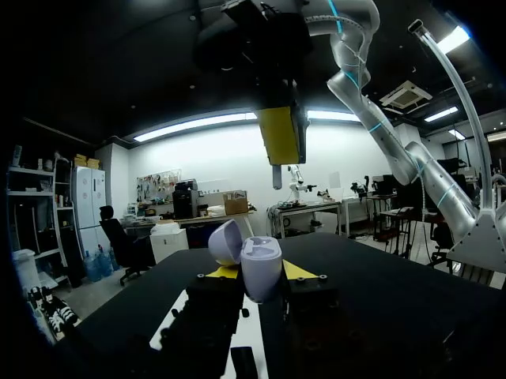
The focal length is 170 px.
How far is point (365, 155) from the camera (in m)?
3.232
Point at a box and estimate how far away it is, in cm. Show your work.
Position in the image: (234, 199)
Edges: (234, 191), (237, 213)
Apparent span = √((237 − 234)² + (213 − 191)²) = 22 px
Physical span ≈ 33.0 cm
Depth = focal length × physical span / apparent span = 170 × 33.0 / 22 = 255.0 cm
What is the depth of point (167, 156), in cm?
299.9
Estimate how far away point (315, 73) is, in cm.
243.8
